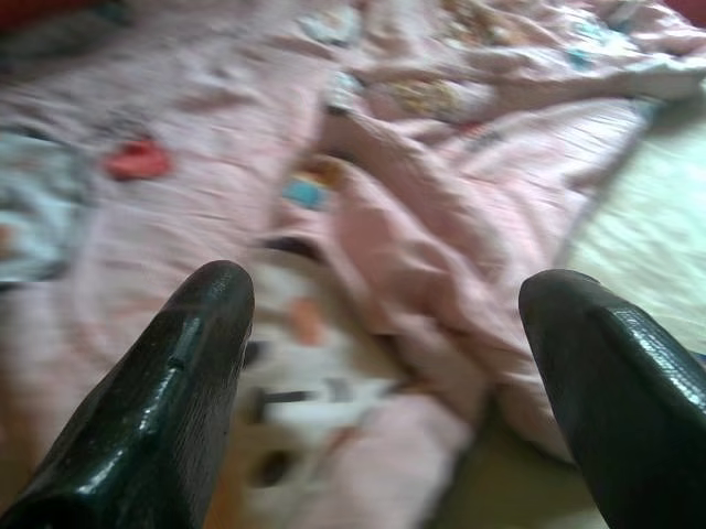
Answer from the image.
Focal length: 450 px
Query: Find the real distance, not the image one, between the spot at (279,505) and the spot at (132,202). Measure in mm. Answer in JSON.
Result: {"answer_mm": 287}
Query: Please give distance of the spot at (455,81) from the spot at (268,216). Measure in mm. Answer in JSON.
Result: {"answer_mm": 293}
Query: From the camera's point of view, which is nearer: the spot at (516,254) or the spot at (488,410)? Answer in JSON.
Result: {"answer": "spot at (488,410)"}
Query: Report the depth value at the spot at (499,121). Measure in mm. Answer in JSON.
Result: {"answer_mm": 542}
Query: Is the spot at (132,202) less than 660mm from the camera? Answer in JSON.
Result: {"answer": true}
Query: Which is closest to the camera between the spot at (268,216) and the spot at (279,505)? Answer in JSON.
Result: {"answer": "spot at (279,505)"}
Query: What's the camera depth reading for the spot at (455,81) in mm? Answer in JSON.
Result: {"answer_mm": 521}
